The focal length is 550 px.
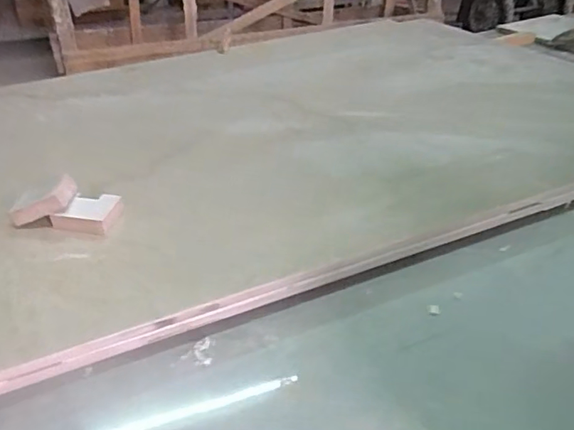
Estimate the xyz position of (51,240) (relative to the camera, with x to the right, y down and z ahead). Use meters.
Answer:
(-0.203, 0.021, 0.448)

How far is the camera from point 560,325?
0.43 m

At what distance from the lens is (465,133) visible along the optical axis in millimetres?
631

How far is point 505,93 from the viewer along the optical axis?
742 millimetres

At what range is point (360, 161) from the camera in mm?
571

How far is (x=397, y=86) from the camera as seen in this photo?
75.7cm

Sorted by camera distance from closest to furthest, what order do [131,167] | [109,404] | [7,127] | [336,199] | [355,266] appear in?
[109,404], [355,266], [336,199], [131,167], [7,127]

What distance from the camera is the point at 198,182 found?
21.35 inches

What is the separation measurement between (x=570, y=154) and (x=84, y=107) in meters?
0.56

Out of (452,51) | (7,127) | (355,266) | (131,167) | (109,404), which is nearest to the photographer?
(109,404)

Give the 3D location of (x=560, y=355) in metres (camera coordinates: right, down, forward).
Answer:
(0.192, 0.100, 0.409)

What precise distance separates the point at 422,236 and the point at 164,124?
0.34m

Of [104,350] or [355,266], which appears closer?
[104,350]

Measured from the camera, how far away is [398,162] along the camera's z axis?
56.9 centimetres

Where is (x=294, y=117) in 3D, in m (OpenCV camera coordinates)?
(0.006, -0.115, 0.665)

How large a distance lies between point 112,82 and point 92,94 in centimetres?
4.4

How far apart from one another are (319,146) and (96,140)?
0.26m

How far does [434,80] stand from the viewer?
785 mm

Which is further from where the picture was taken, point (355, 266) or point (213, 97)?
point (213, 97)

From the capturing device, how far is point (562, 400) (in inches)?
14.70

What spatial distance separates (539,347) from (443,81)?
461 millimetres

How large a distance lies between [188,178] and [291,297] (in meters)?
0.19
